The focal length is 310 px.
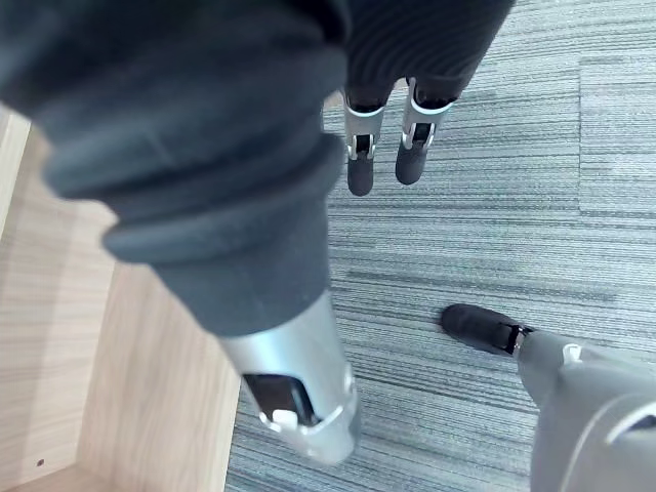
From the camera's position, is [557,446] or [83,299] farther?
[83,299]

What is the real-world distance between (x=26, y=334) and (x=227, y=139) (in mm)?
788

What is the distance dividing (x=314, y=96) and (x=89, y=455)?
2.987ft

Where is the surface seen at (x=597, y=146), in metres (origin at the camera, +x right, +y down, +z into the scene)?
(0.458, -0.185, 0.504)

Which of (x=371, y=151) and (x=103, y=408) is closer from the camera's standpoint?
(x=371, y=151)

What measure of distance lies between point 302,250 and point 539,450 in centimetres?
25.0

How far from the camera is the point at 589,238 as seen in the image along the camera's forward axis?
49.0 cm

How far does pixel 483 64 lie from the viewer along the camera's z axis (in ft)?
1.920

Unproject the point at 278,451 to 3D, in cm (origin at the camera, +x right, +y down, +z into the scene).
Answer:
(-7.7, 37.7, 61.0)

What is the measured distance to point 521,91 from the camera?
0.555 meters

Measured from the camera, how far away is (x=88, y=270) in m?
0.683

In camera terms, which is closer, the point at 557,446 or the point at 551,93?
the point at 557,446

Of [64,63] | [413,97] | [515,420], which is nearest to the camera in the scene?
[64,63]

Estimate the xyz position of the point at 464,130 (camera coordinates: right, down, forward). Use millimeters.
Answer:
(274, -239, 579)

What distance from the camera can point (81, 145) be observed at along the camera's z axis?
0.034 metres

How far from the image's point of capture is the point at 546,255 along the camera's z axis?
506 millimetres

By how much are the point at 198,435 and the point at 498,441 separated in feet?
1.714

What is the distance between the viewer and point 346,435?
3.11 inches

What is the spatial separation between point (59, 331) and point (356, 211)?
25.70 inches

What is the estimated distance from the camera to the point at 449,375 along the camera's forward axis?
52.9cm

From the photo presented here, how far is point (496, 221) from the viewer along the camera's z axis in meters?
0.538

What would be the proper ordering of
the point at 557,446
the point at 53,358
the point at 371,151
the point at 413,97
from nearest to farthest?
the point at 413,97
the point at 371,151
the point at 557,446
the point at 53,358
